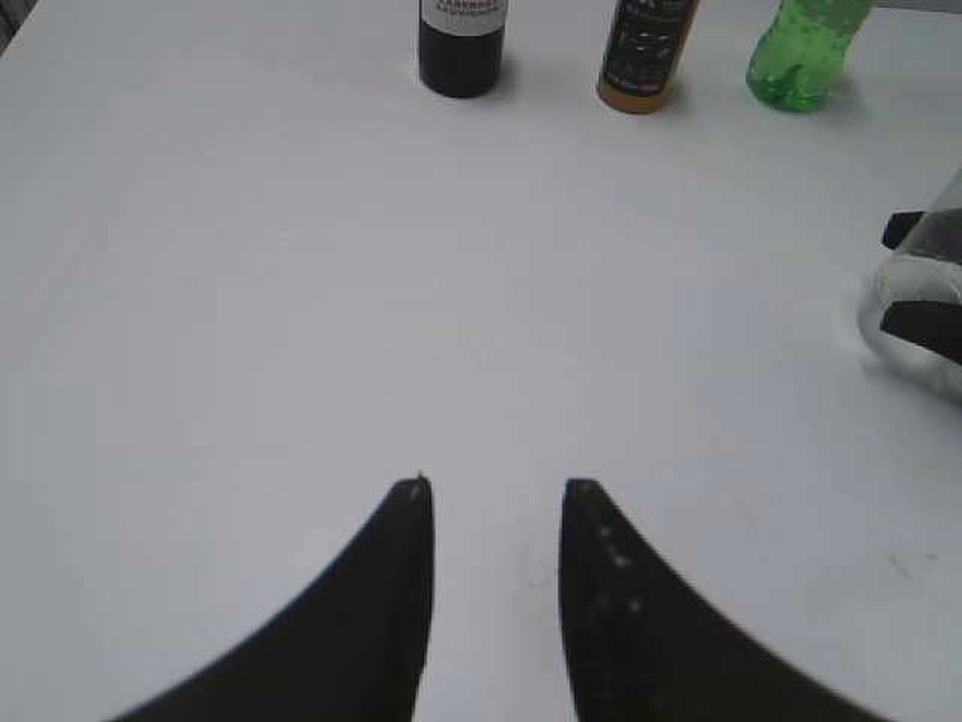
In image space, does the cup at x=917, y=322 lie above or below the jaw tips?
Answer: The cup at x=917, y=322 appears above the jaw tips in the photo.
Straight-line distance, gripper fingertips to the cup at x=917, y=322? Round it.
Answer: The cup at x=917, y=322 is 33 centimeters away.
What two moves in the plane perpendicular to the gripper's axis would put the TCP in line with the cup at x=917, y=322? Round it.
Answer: Move the gripper 21 centimeters to the right and 5 centimeters down.
